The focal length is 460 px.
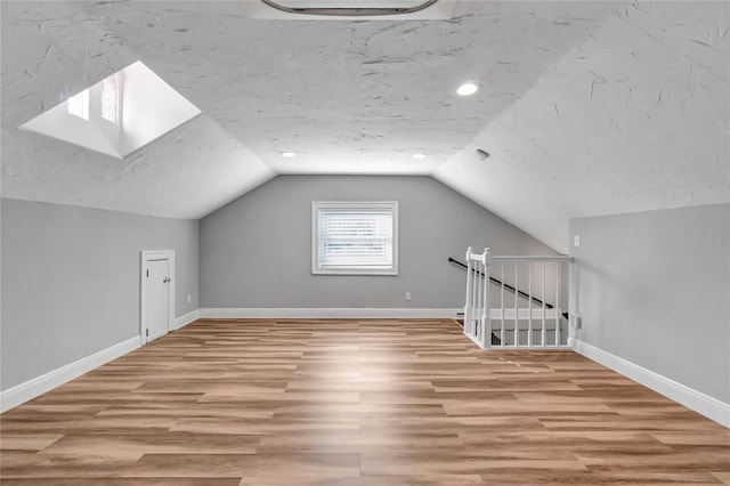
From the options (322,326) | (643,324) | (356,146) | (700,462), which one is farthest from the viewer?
(322,326)

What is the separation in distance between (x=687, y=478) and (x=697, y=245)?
160 centimetres

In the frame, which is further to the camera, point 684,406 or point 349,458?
point 684,406

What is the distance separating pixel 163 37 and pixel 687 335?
383cm

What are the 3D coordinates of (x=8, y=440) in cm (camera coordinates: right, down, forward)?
(-202, 112, 262)

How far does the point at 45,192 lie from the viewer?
3318 mm

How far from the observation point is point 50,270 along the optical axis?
3537 millimetres

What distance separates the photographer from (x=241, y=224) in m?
7.09

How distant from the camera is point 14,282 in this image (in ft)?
10.3

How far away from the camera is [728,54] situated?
1.89 m

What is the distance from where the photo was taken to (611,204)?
4.02m

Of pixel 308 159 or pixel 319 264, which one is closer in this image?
pixel 308 159

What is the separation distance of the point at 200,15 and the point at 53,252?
2419 millimetres

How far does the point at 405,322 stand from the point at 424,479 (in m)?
4.45

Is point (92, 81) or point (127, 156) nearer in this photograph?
point (92, 81)

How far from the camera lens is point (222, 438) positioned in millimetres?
2674

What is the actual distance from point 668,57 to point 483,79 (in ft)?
3.66

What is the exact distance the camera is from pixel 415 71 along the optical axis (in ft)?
9.49

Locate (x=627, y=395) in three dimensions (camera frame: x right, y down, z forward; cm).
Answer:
(196, 114, 345)

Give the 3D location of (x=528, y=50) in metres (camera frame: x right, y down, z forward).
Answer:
(0.91, -1.07, 2.57)

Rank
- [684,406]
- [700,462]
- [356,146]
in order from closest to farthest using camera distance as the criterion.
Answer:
[700,462] → [684,406] → [356,146]

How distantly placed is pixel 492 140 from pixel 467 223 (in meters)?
2.84

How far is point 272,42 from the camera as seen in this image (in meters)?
2.49
